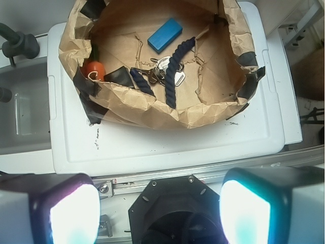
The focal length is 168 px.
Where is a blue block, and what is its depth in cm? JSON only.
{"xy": [164, 35], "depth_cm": 29.5}
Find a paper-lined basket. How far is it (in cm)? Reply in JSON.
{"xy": [203, 114], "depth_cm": 19.6}
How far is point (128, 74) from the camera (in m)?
0.288
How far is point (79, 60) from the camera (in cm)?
20.2
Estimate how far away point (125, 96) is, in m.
0.191
